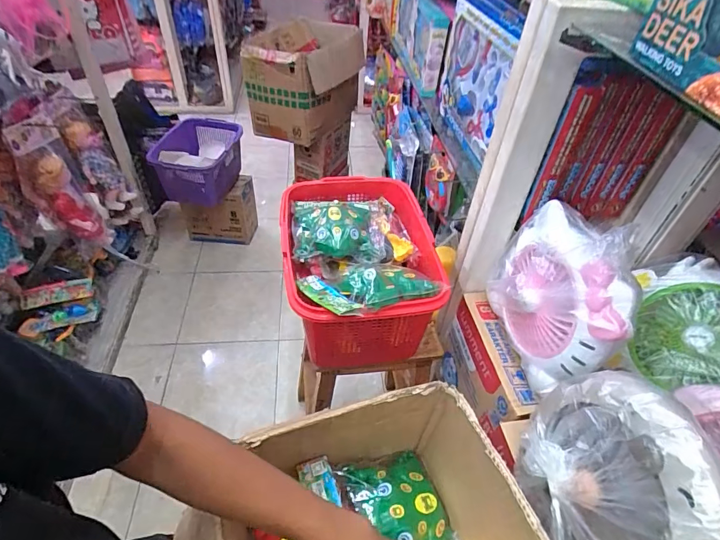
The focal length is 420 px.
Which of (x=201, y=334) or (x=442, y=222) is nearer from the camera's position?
(x=442, y=222)

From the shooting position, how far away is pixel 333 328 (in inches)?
31.96

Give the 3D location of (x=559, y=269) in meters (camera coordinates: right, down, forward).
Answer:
(0.305, 0.000, 0.639)

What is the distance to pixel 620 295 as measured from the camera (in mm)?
546

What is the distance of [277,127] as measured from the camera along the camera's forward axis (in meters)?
1.620

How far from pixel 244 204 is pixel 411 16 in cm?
101.7

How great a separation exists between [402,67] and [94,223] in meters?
1.212

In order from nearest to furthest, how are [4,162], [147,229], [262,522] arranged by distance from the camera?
[262,522]
[4,162]
[147,229]

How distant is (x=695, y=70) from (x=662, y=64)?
0.039m

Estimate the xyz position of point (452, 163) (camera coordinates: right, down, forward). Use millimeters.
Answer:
(261, -301, 1179)

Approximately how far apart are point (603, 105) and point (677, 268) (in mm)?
299

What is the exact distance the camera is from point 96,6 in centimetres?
142.0

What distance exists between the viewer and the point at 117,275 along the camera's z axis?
5.578 feet

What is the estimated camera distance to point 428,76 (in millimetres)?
1165

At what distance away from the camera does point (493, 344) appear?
0.761 metres

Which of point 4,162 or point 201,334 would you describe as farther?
point 201,334

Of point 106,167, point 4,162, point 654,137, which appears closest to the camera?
point 654,137

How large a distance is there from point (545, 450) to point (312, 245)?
49.6cm

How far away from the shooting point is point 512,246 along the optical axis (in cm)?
73.8

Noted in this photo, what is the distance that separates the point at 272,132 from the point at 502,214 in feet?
3.857

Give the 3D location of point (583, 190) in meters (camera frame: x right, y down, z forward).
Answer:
(0.415, -0.148, 0.774)

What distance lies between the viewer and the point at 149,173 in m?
1.716

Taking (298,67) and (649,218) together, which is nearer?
(649,218)
